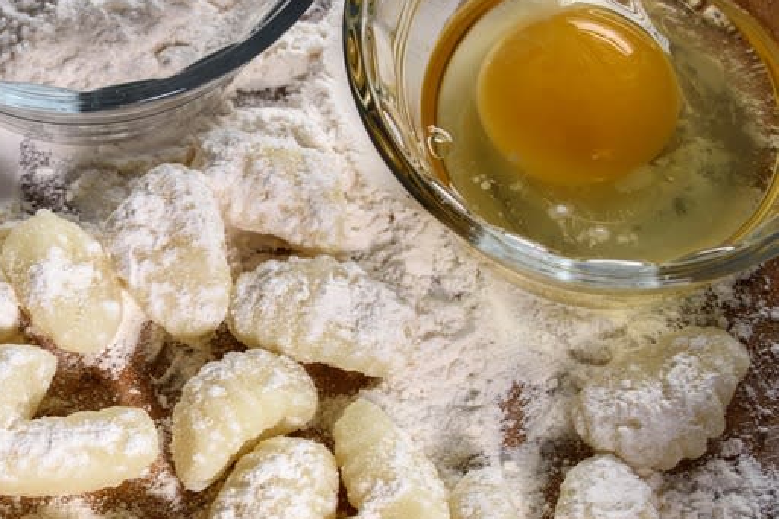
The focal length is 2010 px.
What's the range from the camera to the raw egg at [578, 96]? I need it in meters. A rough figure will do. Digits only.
0.39
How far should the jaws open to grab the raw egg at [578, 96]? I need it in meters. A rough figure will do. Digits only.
0.04
